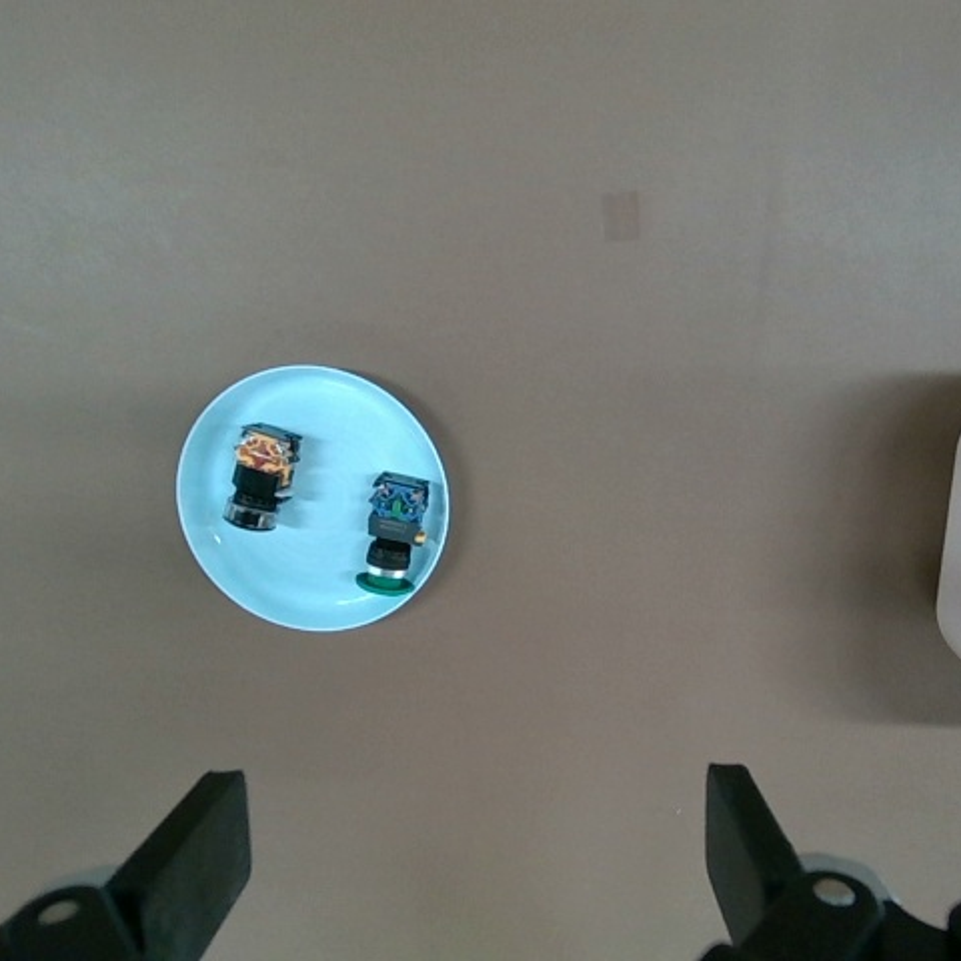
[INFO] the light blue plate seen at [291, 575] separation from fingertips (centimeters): 42
